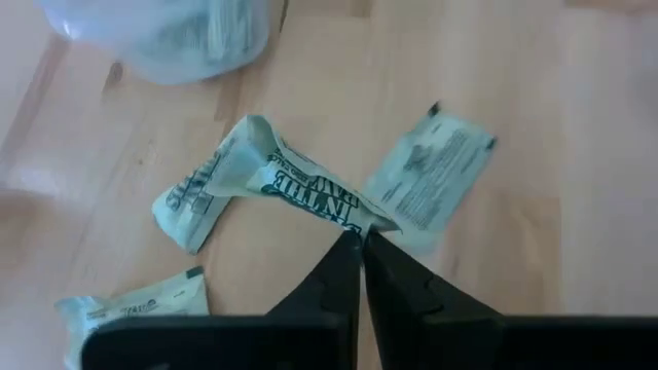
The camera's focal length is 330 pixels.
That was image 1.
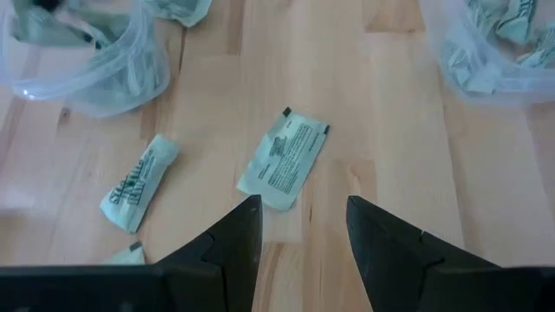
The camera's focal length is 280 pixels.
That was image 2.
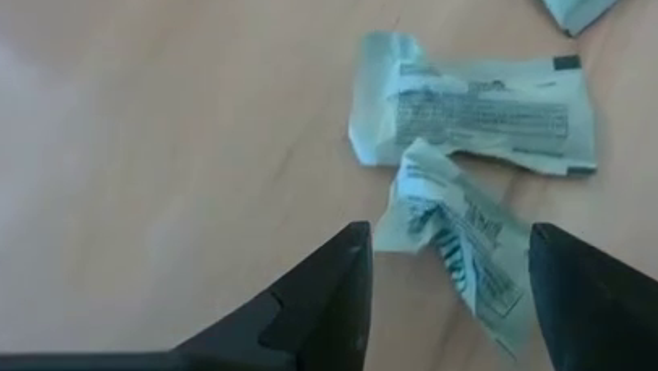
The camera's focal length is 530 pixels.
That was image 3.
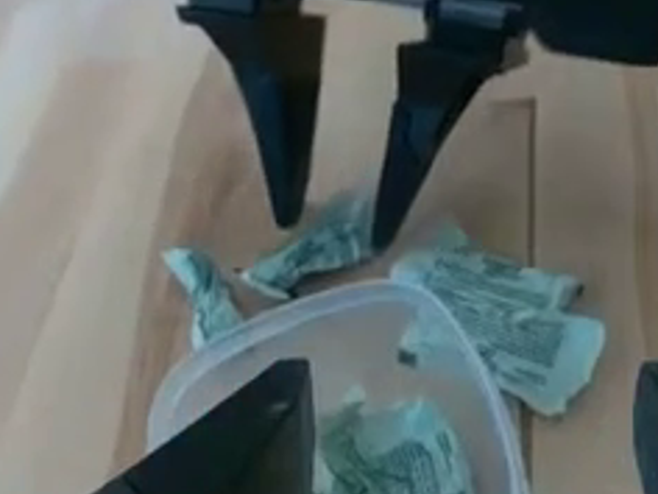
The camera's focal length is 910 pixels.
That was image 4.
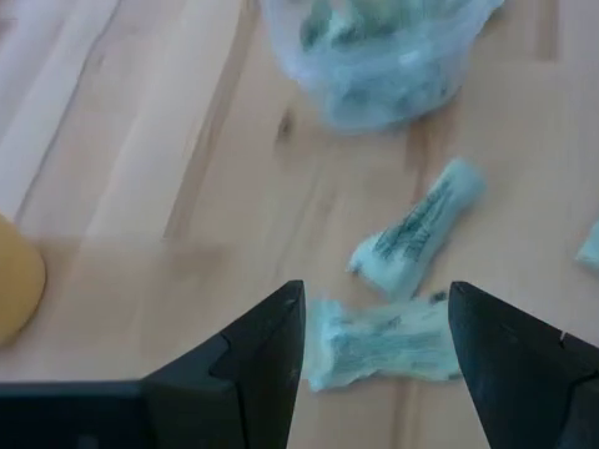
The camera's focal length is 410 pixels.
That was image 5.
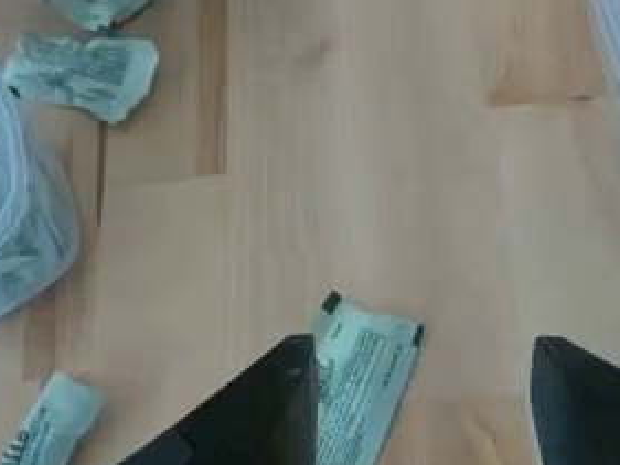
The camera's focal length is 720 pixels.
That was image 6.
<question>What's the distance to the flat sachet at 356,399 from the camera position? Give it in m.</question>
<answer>Roughly 0.202m</answer>
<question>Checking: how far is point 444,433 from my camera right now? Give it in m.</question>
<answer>Roughly 0.197m</answer>
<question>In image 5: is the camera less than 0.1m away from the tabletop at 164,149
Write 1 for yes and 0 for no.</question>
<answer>0</answer>
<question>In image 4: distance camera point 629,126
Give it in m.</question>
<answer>Roughly 0.311m</answer>
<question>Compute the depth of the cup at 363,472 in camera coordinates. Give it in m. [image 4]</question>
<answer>Roughly 0.232m</answer>
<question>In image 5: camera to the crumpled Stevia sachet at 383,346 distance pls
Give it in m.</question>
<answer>Roughly 0.149m</answer>
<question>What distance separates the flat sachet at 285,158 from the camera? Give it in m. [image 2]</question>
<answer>Roughly 0.170m</answer>
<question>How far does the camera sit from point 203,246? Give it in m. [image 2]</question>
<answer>Roughly 0.066m</answer>
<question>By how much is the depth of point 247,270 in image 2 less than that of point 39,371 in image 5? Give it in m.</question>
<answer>0.113m</answer>
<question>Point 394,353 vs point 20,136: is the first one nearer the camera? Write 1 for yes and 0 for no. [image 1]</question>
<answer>1</answer>
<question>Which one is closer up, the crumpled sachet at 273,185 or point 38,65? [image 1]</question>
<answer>The crumpled sachet at 273,185</answer>
